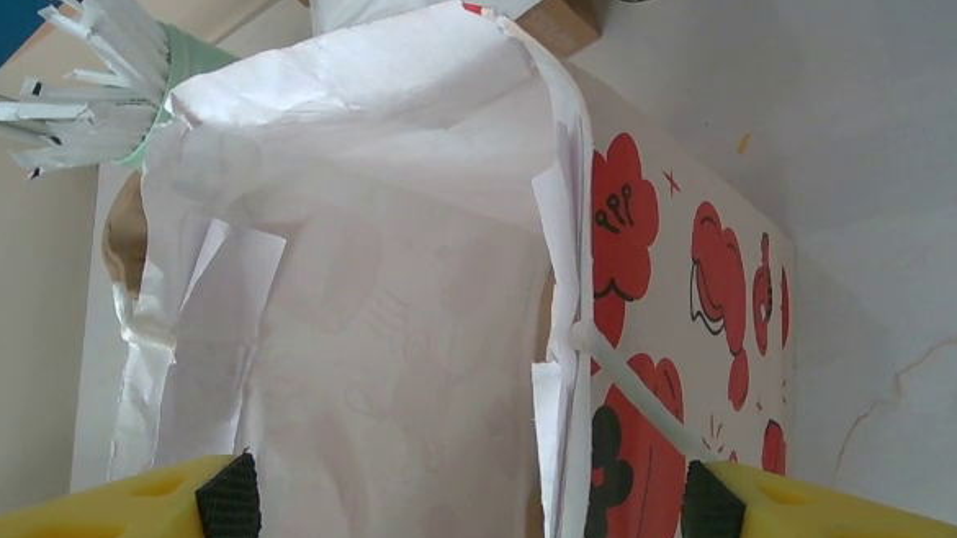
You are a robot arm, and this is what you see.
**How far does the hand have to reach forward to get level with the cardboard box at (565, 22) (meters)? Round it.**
0.34 m.

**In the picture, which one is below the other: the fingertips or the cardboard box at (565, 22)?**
The fingertips.

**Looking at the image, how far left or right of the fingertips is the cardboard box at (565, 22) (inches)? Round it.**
Right by 2 in.

